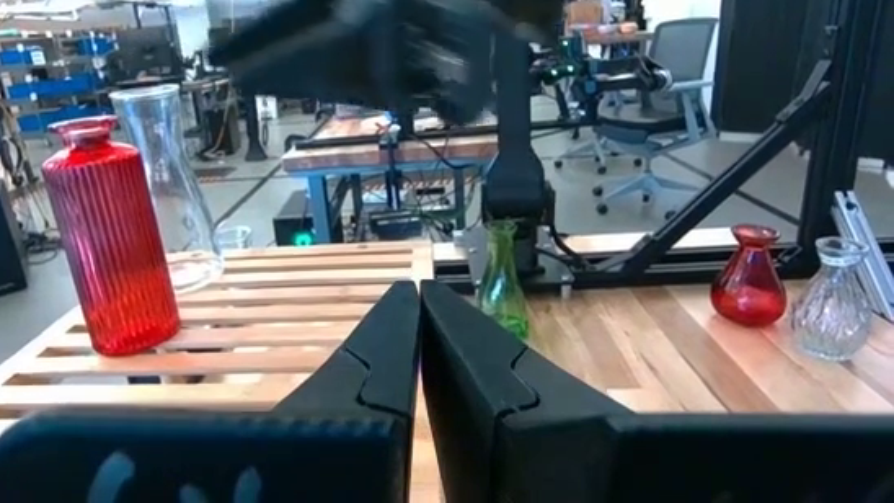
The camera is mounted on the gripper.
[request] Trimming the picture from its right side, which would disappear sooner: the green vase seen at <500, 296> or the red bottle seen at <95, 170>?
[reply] the green vase
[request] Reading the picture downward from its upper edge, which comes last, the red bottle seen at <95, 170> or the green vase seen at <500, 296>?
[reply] the green vase
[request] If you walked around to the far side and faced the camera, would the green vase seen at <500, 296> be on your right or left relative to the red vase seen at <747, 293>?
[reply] right
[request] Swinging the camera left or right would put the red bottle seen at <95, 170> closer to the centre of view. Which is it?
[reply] left
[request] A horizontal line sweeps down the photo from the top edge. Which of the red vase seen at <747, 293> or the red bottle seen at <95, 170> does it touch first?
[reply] the red bottle
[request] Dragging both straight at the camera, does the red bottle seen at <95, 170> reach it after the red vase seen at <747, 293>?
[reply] no
